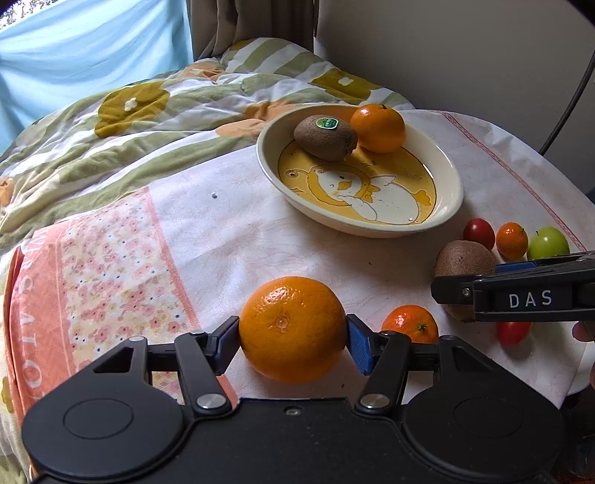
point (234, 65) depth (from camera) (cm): 89.4
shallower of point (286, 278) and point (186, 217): point (286, 278)
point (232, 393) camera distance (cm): 15.2
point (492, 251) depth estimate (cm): 22.4
